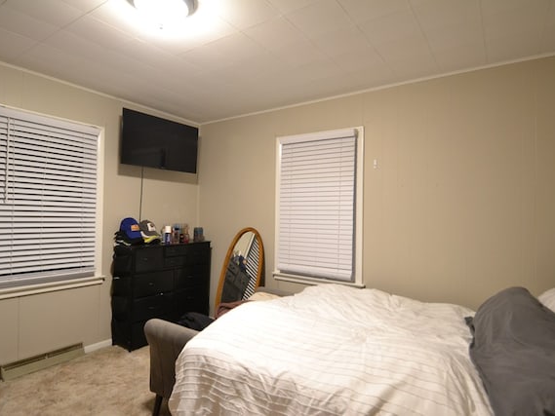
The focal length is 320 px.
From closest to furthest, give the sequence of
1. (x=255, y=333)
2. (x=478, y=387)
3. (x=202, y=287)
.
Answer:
(x=478, y=387), (x=255, y=333), (x=202, y=287)

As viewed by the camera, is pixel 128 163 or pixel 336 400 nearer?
pixel 336 400

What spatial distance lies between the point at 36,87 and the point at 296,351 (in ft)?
9.96

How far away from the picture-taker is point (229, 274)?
366cm

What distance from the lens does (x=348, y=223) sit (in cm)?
306

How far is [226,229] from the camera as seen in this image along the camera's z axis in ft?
12.9

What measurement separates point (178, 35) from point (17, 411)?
2766 mm

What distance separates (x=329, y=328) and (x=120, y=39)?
2315 mm

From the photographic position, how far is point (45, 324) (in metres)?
2.81

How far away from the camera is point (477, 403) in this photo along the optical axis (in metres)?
1.16

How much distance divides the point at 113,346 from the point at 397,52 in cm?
374

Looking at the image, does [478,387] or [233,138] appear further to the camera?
[233,138]

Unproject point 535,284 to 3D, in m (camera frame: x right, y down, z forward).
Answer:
(1.84, 0.55, 2.29)

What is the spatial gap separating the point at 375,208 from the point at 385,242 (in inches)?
12.5

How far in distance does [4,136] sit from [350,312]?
3047mm

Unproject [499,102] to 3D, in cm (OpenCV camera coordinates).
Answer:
(169, -80, 243)

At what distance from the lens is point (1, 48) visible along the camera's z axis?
7.50 feet

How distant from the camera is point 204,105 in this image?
11.5 ft

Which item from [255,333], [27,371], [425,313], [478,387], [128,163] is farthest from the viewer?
[128,163]

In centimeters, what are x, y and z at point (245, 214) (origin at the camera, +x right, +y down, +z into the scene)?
(-39, 8, 377)

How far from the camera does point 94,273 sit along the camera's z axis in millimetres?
3143

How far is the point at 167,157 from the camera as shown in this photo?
3630 millimetres
